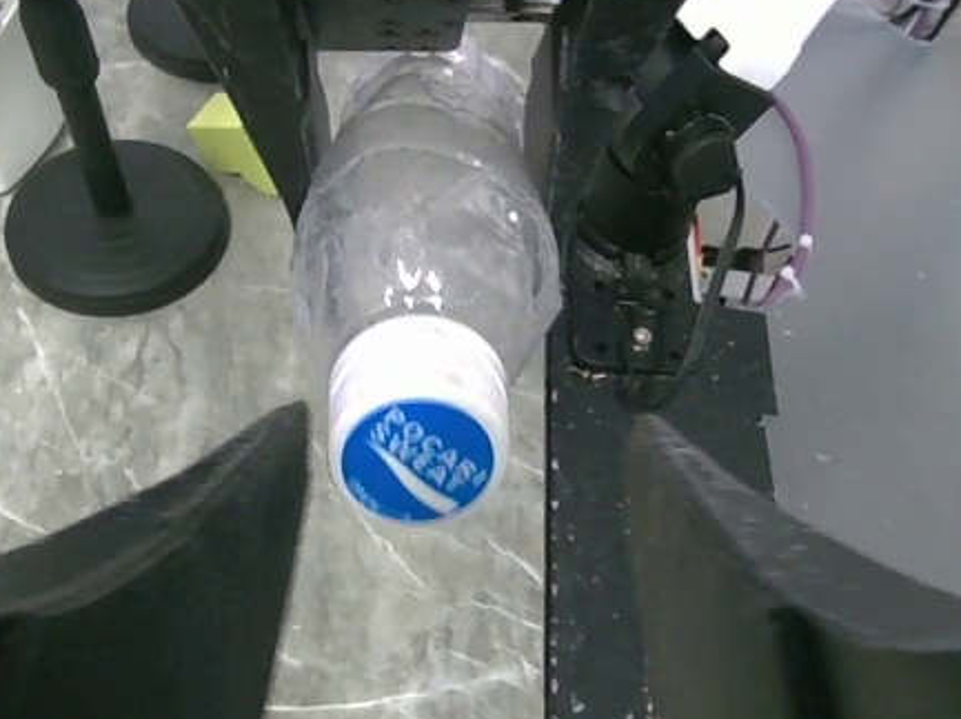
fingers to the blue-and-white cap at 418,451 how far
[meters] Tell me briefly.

The distance separating the blue-and-white cap at 418,451 from the fingertips is 0.016 m.

